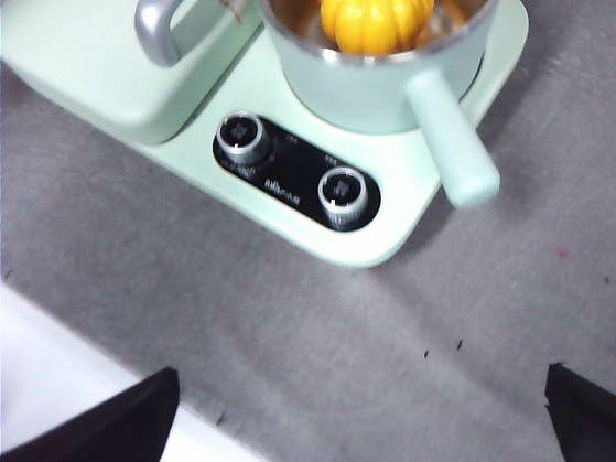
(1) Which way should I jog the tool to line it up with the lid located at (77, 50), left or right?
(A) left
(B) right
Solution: (A) left
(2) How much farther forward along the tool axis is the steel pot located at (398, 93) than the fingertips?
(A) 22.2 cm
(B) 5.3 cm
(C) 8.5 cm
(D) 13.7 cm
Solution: (A) 22.2 cm
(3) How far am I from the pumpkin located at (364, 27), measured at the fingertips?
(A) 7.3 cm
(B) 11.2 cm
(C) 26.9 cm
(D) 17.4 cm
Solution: (C) 26.9 cm
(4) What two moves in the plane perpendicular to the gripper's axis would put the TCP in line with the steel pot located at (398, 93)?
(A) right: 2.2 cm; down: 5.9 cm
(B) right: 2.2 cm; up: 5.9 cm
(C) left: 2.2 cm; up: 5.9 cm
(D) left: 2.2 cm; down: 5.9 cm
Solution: (B) right: 2.2 cm; up: 5.9 cm
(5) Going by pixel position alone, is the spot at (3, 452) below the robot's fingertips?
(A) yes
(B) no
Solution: (A) yes
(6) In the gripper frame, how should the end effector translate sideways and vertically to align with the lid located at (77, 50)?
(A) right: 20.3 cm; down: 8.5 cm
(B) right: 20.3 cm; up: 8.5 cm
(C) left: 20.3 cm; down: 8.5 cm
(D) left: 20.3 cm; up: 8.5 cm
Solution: (D) left: 20.3 cm; up: 8.5 cm
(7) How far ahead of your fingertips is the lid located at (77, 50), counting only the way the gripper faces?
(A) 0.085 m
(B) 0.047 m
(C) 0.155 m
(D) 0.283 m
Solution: (D) 0.283 m
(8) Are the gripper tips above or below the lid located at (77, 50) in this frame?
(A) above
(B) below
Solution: (B) below
